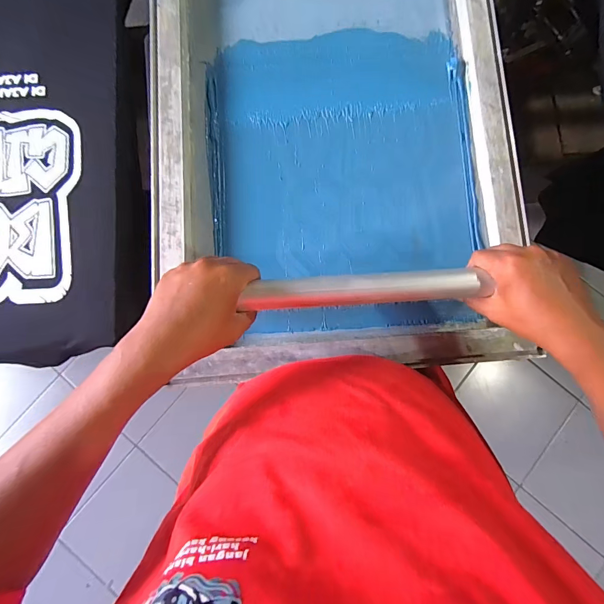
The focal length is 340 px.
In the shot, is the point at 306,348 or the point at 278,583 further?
the point at 306,348

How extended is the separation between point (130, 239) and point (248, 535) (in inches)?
15.93

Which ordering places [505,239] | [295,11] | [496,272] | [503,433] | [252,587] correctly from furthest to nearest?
[503,433] > [295,11] > [505,239] > [496,272] > [252,587]

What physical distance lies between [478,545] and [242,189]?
1.423ft

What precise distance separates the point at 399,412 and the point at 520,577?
12.5cm

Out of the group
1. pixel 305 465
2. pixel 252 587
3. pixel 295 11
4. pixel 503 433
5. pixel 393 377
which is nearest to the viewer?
pixel 252 587

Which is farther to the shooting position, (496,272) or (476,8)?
(476,8)

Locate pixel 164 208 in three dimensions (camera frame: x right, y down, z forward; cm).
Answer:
(-17.0, -12.1, 44.0)

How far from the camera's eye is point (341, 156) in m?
0.454

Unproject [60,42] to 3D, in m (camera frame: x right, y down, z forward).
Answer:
(-0.329, -0.358, 0.472)

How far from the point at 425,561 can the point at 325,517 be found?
62 millimetres

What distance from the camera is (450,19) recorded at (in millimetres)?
447

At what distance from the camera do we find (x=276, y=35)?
46.7 cm

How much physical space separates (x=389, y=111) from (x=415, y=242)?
19.1cm

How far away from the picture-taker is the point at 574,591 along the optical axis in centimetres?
18.3

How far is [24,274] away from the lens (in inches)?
18.52

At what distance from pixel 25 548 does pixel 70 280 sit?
0.291m

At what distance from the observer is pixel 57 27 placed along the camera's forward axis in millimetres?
476

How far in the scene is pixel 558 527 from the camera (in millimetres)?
1194

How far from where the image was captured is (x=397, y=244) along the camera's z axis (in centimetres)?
44.7

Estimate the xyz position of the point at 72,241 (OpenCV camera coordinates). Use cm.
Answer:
(-29.7, -8.4, 47.4)

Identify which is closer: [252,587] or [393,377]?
[252,587]

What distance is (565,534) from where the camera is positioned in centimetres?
118.2
